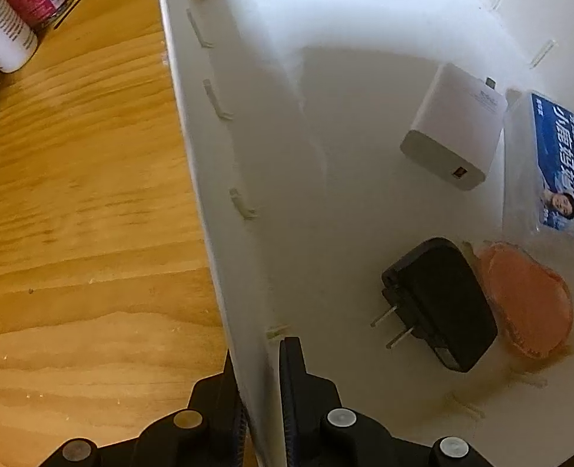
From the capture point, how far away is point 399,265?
156 millimetres

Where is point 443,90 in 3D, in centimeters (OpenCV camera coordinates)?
(8.4, -7.6, 16.9)

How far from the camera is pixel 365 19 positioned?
0.21m

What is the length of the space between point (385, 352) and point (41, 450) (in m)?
0.21

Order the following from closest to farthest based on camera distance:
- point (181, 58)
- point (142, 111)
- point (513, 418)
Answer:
point (181, 58) < point (513, 418) < point (142, 111)

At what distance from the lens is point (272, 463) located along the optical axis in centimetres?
8.5

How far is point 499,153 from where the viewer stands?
18.9 centimetres

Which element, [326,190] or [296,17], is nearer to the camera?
[326,190]

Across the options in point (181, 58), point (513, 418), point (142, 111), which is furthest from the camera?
point (142, 111)

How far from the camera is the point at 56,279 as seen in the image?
0.585ft

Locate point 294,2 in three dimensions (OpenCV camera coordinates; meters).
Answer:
(0.008, -0.163, 0.217)

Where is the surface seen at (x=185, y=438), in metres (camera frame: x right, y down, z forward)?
(-0.021, 0.043, 0.065)

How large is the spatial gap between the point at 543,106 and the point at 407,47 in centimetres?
9.5

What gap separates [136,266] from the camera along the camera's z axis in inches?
7.06

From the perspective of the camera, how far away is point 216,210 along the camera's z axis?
10.4cm

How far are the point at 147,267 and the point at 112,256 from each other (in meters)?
0.02

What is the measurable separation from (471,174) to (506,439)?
142 millimetres

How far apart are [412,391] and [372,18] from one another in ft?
0.76

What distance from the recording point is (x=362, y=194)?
0.18m

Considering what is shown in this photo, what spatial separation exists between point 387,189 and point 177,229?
4.40 inches

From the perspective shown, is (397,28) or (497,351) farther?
(397,28)

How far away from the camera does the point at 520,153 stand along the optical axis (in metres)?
0.17

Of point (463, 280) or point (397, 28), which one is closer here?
point (463, 280)
